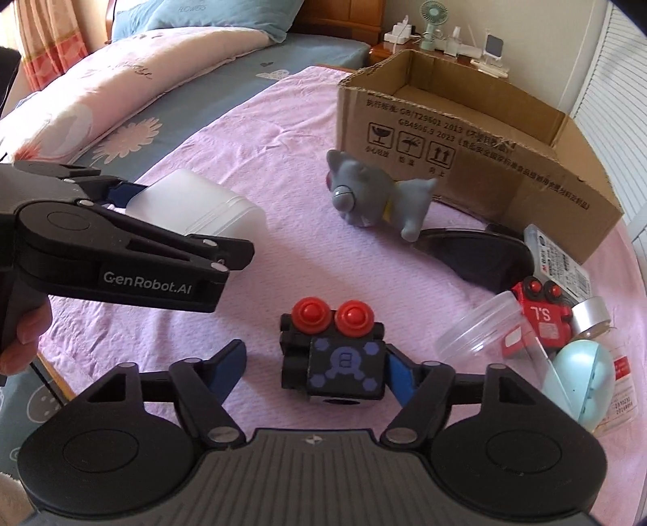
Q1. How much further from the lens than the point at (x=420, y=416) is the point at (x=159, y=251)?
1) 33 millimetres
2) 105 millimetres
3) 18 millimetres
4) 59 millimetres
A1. 1

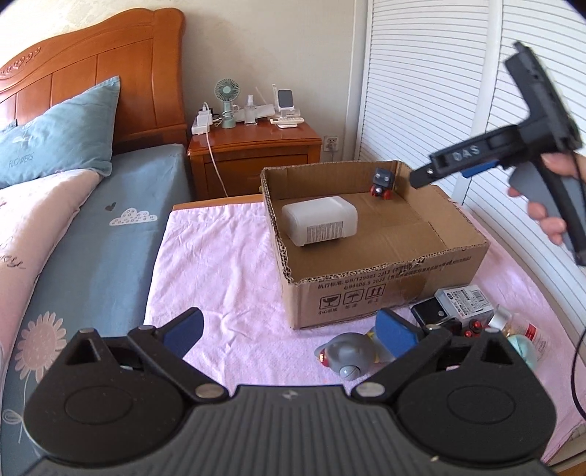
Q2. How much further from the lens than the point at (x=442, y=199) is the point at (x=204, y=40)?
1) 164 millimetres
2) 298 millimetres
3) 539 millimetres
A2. 3

